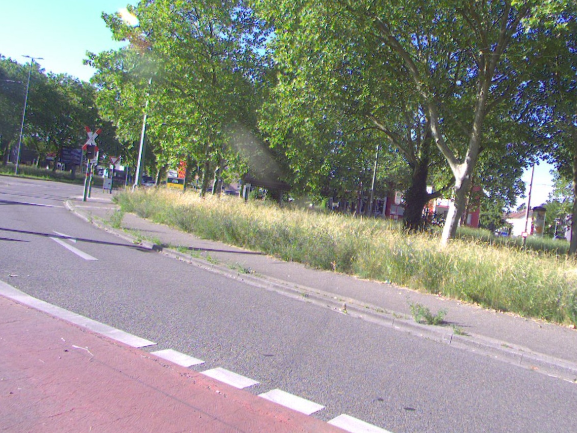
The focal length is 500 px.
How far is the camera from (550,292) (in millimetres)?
8266

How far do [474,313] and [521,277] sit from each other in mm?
1314

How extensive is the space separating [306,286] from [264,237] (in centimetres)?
441

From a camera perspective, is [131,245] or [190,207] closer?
[131,245]

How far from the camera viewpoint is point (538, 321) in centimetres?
783

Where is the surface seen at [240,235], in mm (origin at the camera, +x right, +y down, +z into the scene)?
(-1330, 516, 14648)

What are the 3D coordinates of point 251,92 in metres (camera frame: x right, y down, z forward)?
(-2.11, -7.03, 30.11)

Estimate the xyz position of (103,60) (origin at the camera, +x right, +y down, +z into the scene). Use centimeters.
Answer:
(-807, -665, 2360)

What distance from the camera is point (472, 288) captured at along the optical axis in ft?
29.0

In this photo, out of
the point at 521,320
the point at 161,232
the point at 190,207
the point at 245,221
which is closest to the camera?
the point at 521,320

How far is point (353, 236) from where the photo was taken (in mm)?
12082

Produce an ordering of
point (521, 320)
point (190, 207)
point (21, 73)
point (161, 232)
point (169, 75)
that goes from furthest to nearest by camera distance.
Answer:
1. point (21, 73)
2. point (169, 75)
3. point (190, 207)
4. point (161, 232)
5. point (521, 320)

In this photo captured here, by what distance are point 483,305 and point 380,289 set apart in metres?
2.00

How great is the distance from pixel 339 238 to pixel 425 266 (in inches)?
124

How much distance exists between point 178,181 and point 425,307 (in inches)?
1893

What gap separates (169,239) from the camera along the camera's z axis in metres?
15.3

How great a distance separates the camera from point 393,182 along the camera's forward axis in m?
61.2

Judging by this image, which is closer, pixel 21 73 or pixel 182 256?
pixel 182 256

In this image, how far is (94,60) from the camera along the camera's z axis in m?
24.3

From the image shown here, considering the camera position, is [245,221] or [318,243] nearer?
[318,243]

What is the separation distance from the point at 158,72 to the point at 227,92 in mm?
4363

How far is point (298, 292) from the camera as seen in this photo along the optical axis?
903 centimetres

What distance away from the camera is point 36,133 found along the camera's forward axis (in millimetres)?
86894
